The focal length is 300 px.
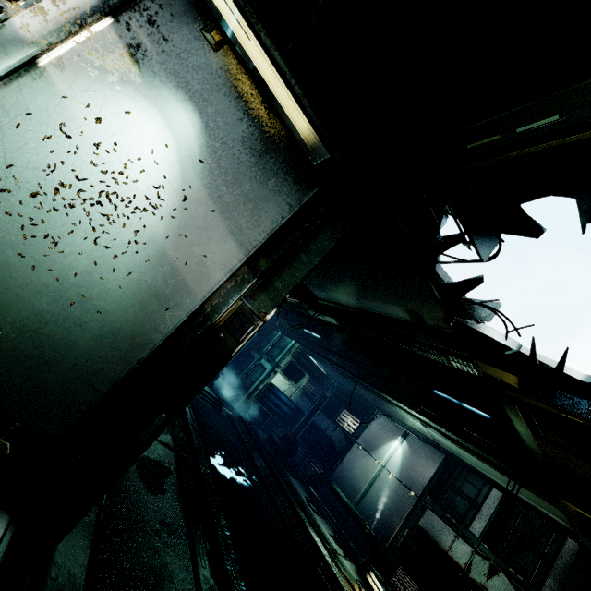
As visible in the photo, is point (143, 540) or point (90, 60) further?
point (143, 540)

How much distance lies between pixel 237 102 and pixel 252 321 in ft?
5.31

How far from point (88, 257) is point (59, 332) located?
497 millimetres

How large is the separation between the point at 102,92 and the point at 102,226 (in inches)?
31.7

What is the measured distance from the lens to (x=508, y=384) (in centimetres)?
393

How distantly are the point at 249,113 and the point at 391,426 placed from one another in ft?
43.2

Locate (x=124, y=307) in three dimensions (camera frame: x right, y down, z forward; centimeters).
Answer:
(-114, 8, 196)

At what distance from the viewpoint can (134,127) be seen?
6.12 feet

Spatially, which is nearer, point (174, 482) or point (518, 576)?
point (174, 482)

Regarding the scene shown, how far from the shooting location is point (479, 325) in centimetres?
370

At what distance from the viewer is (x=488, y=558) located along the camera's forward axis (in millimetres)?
8000

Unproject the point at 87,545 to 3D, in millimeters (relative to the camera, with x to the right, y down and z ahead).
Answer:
(-2031, 2437, 2883)

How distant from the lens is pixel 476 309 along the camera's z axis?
3.54 metres

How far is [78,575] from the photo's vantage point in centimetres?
259

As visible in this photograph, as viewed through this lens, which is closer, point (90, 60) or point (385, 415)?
point (90, 60)

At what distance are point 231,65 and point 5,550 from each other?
3.29 m

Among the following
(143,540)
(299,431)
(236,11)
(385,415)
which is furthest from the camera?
(299,431)

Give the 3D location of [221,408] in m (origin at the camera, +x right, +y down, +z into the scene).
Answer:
(-3.26, 4.96, 12.97)

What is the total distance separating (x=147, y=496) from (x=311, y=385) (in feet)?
39.8

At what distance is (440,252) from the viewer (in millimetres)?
3033

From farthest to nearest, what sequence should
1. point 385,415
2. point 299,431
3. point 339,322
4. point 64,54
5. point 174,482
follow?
point 299,431, point 385,415, point 339,322, point 174,482, point 64,54

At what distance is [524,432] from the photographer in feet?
15.0

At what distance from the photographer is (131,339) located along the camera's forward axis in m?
2.00
